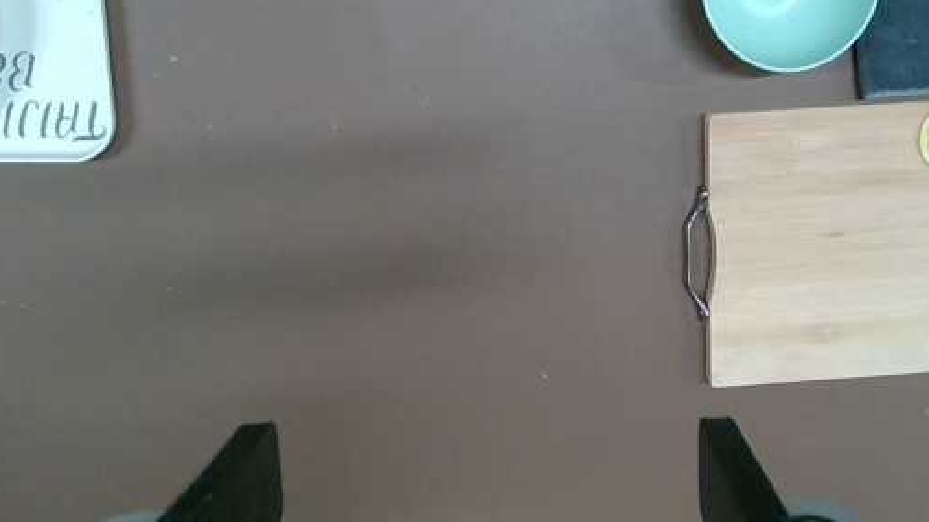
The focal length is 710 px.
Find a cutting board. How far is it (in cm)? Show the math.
Pixel: (848, 247)
Edges: (893, 103), (907, 371)
Size in the image = sqrt((907 - 893)^2 + (371 - 103)^2) = 268 px
True size: about 23.3 cm
Distance from the camera = focal length * true size / size in the image = 710 * 23.3 / 268 = 61.7 cm
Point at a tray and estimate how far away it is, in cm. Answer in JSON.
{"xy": [34, 100], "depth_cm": 55.6}
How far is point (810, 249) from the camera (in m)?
0.59
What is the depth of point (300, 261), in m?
0.59
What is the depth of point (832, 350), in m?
0.60
